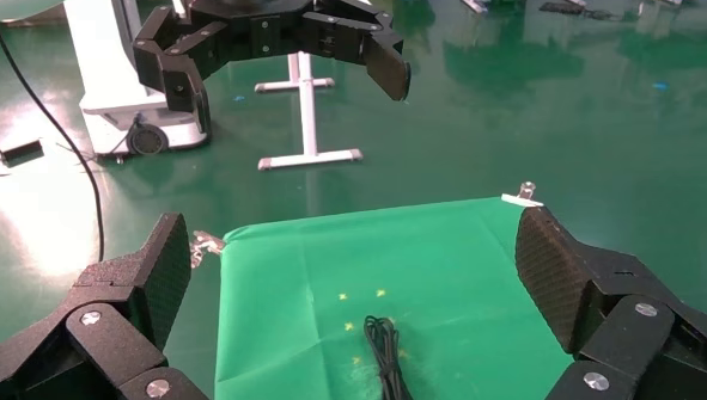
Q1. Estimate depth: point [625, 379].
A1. About 8.4cm

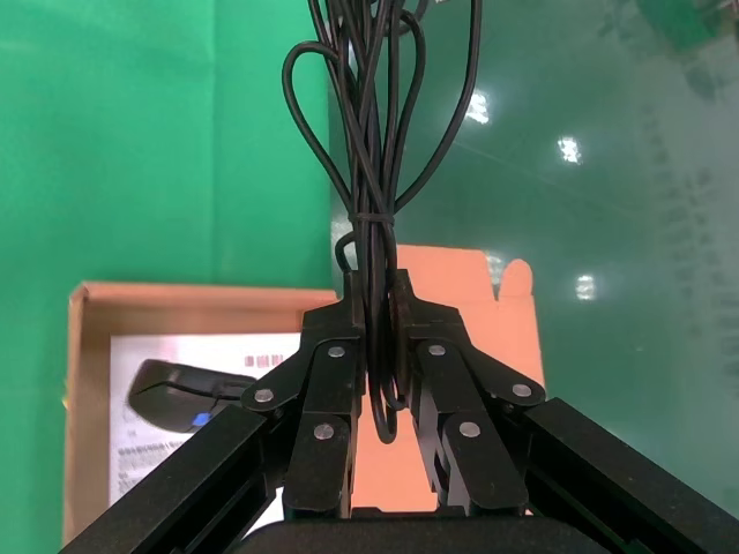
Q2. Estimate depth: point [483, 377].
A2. About 10.8cm

